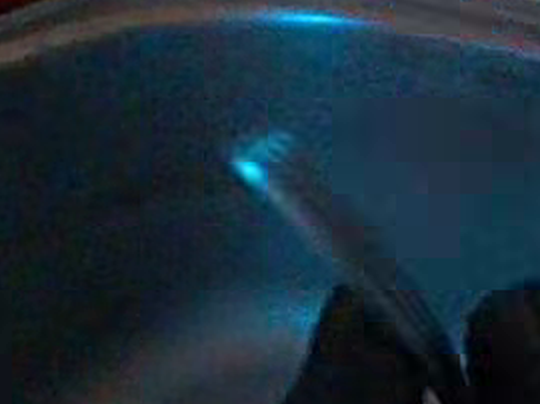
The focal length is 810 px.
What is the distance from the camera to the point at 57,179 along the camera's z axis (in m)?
0.345

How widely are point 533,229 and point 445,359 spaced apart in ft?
0.842

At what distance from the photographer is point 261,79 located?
0.361 m

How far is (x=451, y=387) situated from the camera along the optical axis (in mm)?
84

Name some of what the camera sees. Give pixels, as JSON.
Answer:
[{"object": "thin metal utensil", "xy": [325, 221]}]

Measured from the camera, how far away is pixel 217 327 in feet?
1.307

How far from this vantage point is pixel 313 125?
36.3 centimetres

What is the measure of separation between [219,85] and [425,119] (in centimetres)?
9.2

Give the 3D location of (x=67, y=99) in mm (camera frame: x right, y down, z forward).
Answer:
(-80, -41, 340)

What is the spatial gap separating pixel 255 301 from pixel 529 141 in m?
0.158

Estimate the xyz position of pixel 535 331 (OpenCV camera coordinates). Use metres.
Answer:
(0.027, 0.013, 0.079)

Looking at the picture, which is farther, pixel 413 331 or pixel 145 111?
pixel 145 111

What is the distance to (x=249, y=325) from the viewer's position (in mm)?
400

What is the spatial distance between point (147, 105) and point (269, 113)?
5.2 cm

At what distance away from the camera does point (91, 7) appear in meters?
0.358

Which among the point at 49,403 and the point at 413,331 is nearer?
the point at 413,331

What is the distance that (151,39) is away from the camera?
1.154 ft
